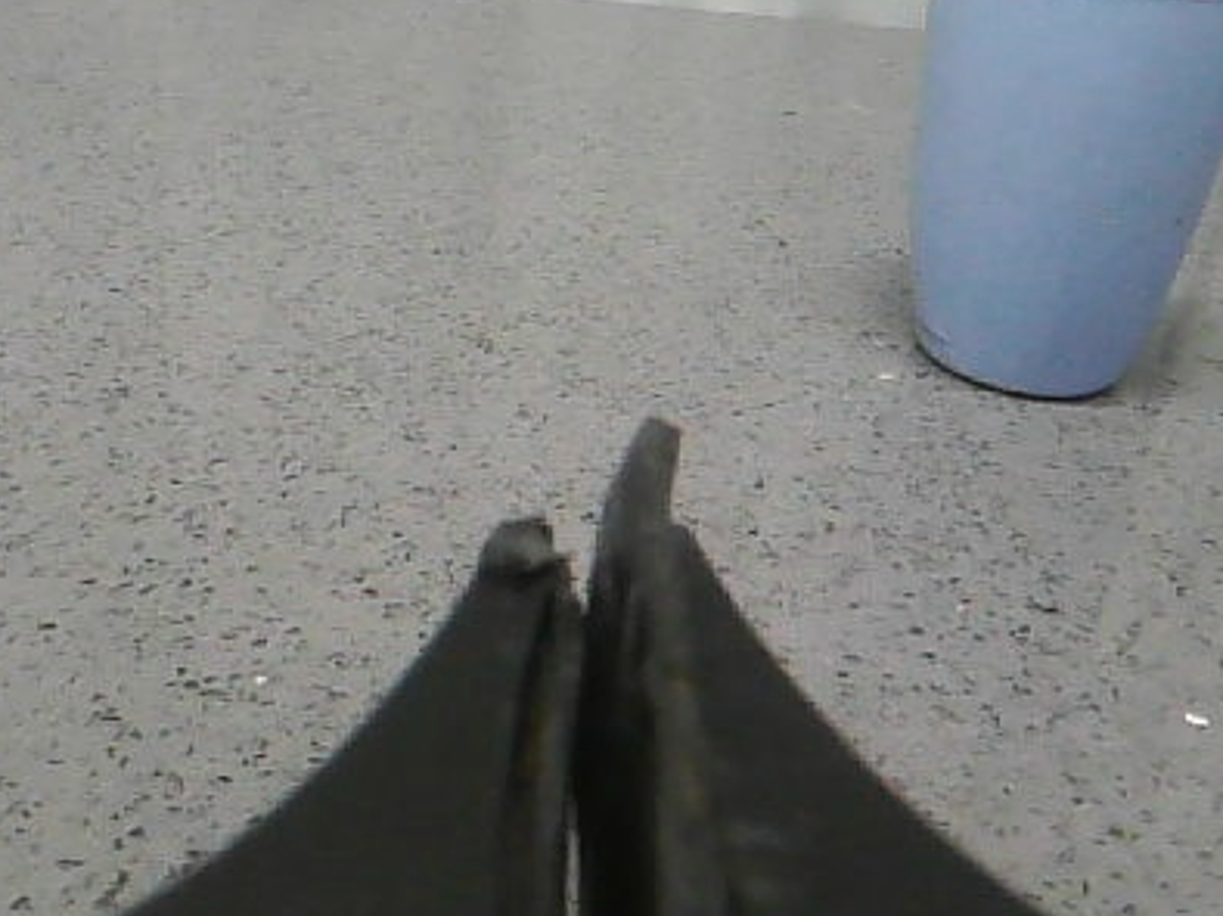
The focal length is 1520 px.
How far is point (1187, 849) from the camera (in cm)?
23.6
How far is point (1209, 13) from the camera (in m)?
0.329
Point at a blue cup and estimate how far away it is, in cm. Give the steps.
Pixel: (1091, 57)
Edge pixels: (919, 142), (1211, 184)
Span in the image = sqrt((1211 - 919)^2 + (184 - 142)^2) = 295 px
True span ≈ 6.7 cm
Distance from the camera = focal length * true span / span in the image = 1520 * 6.7 / 295 = 34.5 cm
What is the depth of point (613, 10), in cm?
76.2
